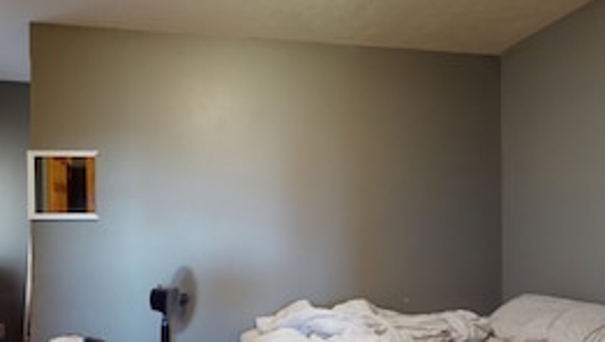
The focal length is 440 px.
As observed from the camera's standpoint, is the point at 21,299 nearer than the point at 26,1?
No

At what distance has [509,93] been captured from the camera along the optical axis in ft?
10.9

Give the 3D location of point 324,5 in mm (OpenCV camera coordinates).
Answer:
(65, -856, 2574)

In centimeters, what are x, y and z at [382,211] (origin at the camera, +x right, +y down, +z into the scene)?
(47, 31, 300)

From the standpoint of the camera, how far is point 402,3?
8.58 ft

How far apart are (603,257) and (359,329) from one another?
4.81ft

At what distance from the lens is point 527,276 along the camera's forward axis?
2988 mm

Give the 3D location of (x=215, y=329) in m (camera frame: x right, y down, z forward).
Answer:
(-0.58, 1.01, 2.59)

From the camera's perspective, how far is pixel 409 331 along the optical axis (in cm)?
240

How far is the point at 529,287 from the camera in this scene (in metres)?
2.96

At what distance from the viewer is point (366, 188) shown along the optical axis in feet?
9.81

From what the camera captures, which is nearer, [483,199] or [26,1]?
[26,1]

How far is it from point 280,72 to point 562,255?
200cm

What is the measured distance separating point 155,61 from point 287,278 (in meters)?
1.58

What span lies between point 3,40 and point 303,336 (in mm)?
2656

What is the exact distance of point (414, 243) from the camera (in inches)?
120

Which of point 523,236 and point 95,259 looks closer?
point 95,259

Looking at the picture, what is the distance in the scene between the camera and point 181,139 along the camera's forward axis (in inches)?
106

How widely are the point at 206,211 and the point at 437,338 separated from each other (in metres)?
1.51

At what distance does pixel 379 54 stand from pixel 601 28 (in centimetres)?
115

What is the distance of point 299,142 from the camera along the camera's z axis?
2.90m
